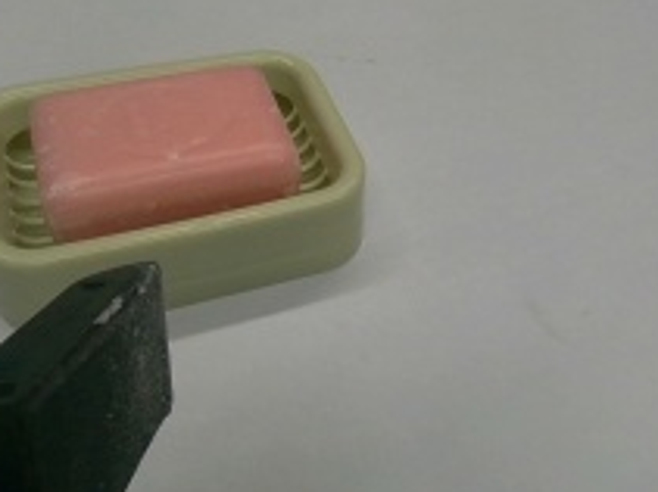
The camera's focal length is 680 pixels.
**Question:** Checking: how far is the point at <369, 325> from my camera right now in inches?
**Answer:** 8.8

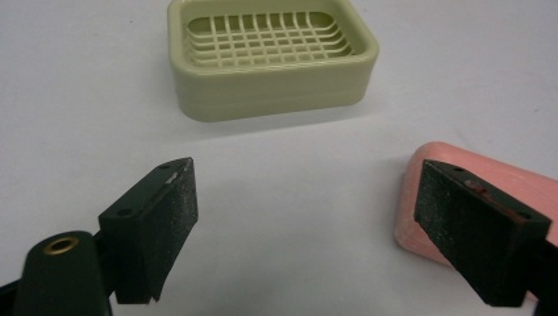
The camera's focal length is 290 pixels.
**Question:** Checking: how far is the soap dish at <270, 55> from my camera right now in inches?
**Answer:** 7.1

